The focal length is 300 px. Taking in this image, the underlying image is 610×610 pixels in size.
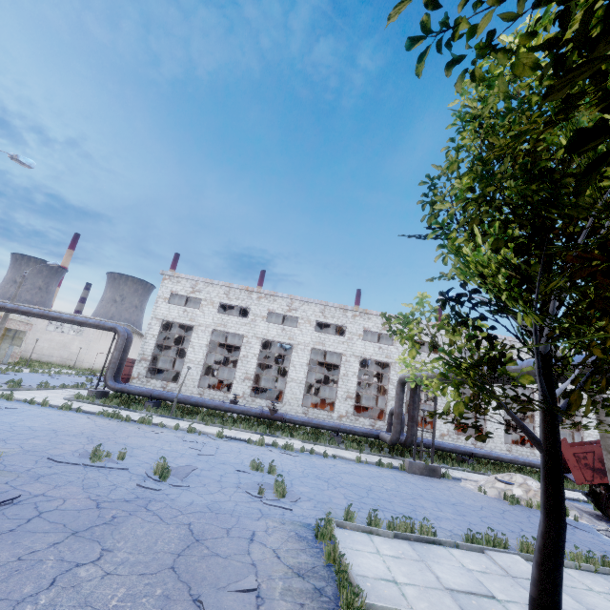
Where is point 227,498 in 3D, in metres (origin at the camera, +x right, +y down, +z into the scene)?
(-2.13, 5.29, 8.37)

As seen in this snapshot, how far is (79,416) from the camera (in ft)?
49.0

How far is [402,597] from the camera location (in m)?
5.41

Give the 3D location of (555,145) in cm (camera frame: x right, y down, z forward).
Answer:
(366, -234, 446)

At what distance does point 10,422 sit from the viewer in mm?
11766

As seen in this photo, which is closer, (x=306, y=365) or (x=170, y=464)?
(x=170, y=464)

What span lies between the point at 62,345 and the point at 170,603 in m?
54.4

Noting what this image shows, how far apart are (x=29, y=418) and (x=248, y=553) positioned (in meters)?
12.6

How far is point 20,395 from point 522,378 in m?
24.2

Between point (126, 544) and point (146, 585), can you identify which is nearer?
point (146, 585)

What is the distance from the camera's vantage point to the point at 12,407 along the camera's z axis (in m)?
14.2

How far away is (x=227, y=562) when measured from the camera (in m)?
5.46

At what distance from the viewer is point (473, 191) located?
441 cm

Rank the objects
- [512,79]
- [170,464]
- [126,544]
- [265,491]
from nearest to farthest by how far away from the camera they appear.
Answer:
[512,79]
[126,544]
[265,491]
[170,464]

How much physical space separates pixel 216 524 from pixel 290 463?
23.2 ft

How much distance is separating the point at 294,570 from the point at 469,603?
324 cm

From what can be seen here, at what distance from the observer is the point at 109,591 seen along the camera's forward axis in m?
4.30

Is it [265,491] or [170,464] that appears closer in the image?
[265,491]

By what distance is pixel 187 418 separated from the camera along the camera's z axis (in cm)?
1956

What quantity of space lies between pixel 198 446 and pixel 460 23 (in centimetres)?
1494

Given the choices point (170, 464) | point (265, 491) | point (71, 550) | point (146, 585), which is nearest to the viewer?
point (146, 585)

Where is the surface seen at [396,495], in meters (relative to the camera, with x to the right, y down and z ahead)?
(3.50, 7.24, 11.61)

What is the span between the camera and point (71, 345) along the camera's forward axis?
46.2 meters
